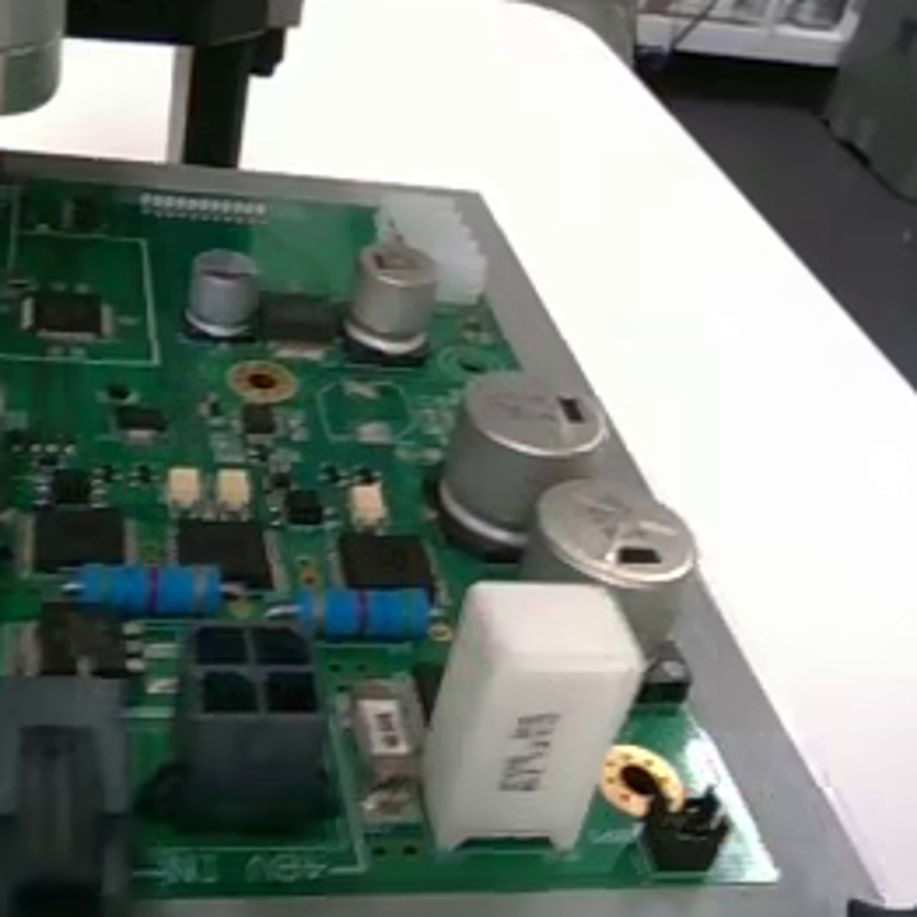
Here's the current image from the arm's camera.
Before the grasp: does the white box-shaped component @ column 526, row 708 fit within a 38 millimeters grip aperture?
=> yes
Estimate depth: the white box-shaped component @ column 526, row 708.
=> 4.5 inches
